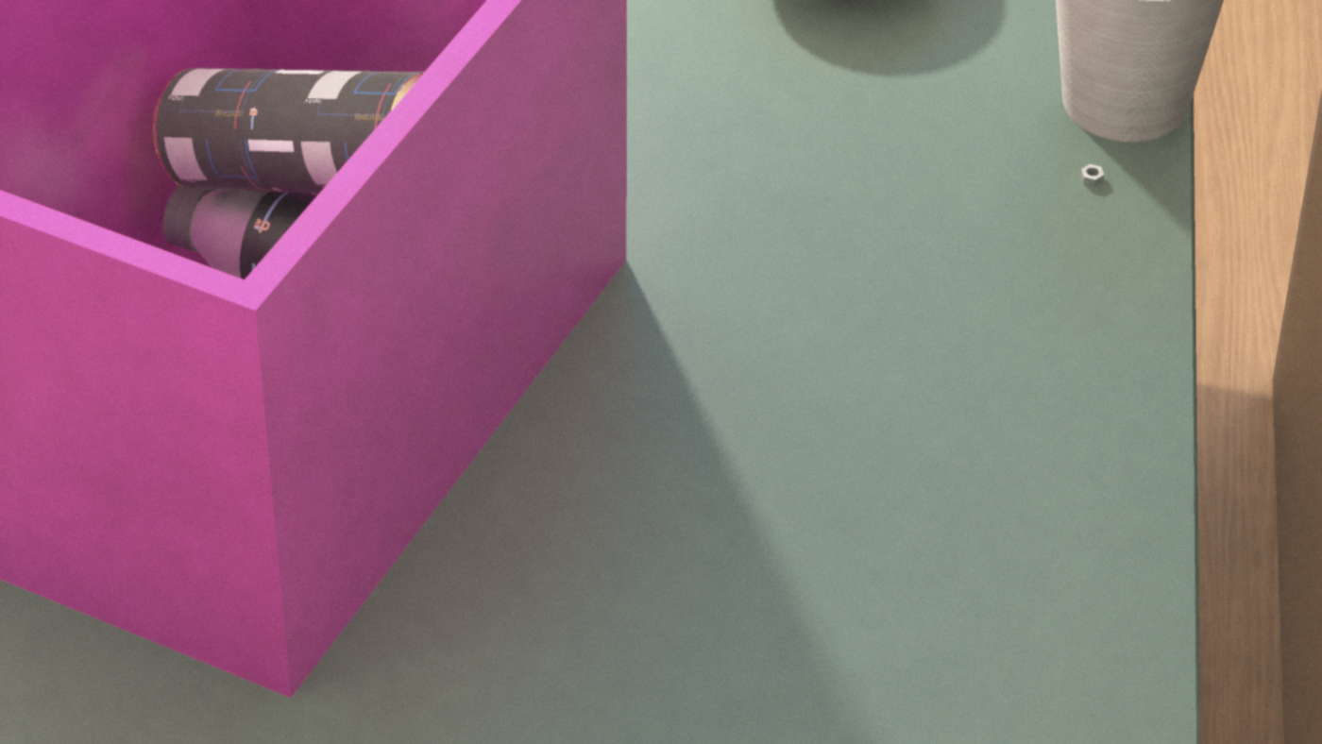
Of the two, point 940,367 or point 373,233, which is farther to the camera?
point 940,367

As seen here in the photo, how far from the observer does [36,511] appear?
1564 mm

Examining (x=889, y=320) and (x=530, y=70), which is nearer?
(x=530, y=70)

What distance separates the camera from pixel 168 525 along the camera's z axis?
152.6cm

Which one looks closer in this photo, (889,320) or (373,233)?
(373,233)

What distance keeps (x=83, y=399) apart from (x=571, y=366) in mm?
280

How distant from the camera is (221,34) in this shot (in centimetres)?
172.8

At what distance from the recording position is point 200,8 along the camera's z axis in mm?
1701

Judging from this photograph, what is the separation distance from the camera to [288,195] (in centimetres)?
167.6

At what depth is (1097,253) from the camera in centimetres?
176.1

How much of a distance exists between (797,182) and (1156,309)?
0.183 m

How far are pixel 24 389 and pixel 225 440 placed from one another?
3.79 inches

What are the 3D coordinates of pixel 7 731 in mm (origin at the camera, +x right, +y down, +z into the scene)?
(-267, 147, 1550)

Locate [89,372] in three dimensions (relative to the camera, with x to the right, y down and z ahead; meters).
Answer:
(-0.223, 0.000, 1.484)

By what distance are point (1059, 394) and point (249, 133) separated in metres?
0.377

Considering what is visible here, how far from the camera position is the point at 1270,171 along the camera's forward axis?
283.1 centimetres

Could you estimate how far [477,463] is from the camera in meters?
1.661
